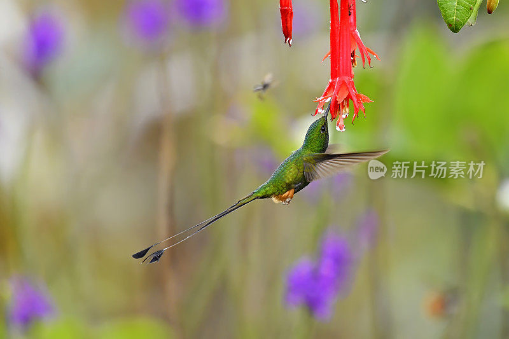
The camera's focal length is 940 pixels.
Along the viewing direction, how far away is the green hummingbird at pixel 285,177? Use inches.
17.5in
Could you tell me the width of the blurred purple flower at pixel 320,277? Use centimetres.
3.5cm
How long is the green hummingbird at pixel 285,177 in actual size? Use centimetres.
12.8cm
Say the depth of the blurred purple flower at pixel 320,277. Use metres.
0.618m
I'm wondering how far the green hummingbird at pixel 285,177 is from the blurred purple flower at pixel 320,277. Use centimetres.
18.9cm
